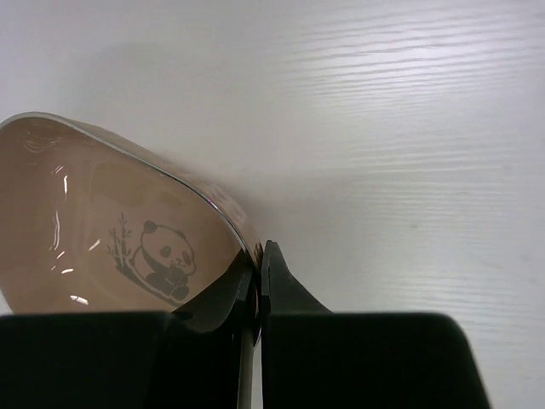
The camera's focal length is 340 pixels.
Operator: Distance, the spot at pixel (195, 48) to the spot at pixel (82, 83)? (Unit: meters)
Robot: About 0.079 meters, straight-line.
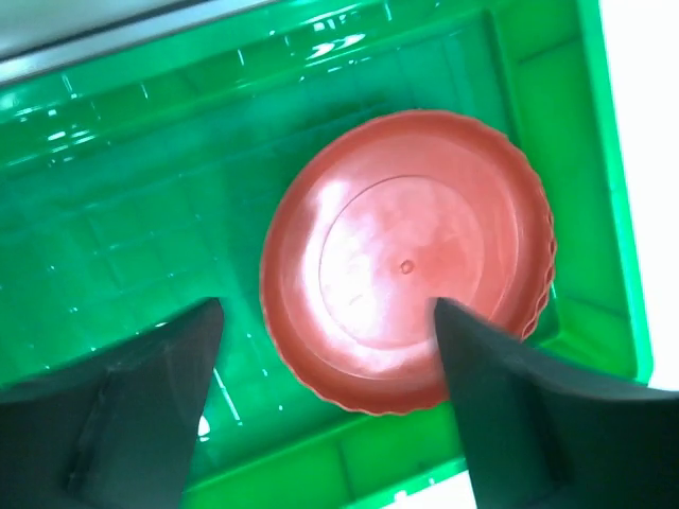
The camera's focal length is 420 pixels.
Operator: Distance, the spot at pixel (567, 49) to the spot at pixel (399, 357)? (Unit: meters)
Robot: About 0.183 meters, straight-line.
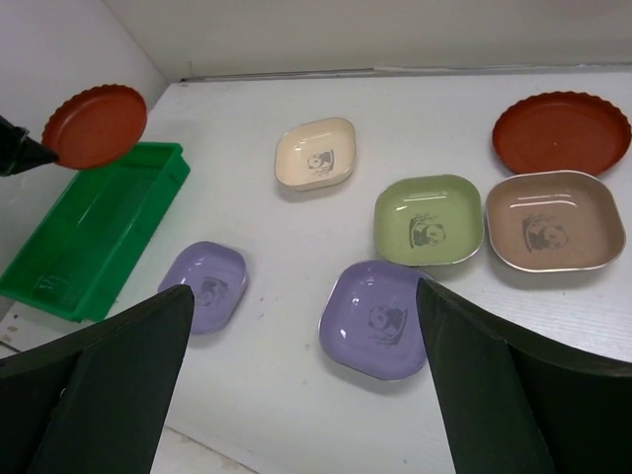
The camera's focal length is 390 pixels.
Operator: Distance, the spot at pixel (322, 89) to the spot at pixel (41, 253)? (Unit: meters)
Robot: About 0.650 meters, straight-line.
